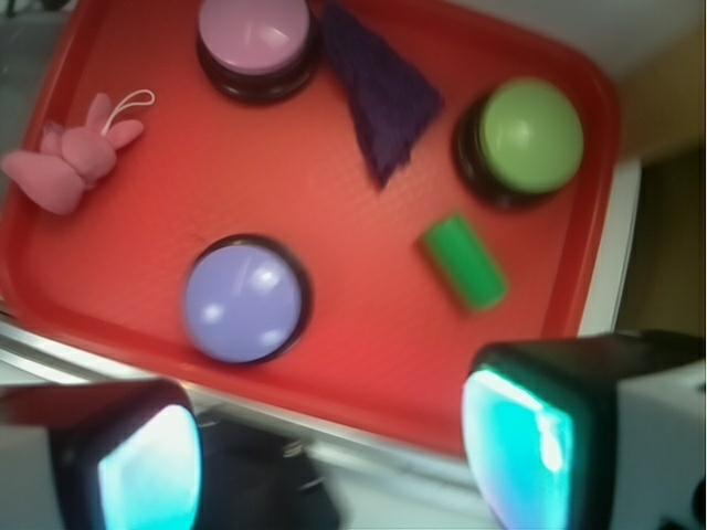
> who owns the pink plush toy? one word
can't tell from a photo
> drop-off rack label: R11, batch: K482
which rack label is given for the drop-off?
R11
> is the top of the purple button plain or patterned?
plain, with shiny reflections
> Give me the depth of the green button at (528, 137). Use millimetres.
243 millimeters from the camera.
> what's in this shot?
A red tray seen from a gripper's camera, holding three round buttons, a pink plush toy, a dark purple cloth and a green block.
